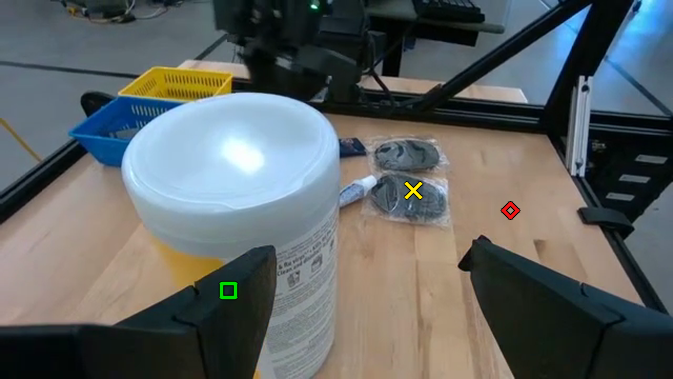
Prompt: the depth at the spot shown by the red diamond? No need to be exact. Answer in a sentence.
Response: Its depth is about 440 millimetres.

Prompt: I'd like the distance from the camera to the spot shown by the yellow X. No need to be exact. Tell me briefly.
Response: About 448 millimetres.

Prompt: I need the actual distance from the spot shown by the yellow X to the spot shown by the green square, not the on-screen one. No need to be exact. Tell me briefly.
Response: Just about 395 millimetres.

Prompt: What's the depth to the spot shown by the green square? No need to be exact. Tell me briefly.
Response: Around 72 millimetres.

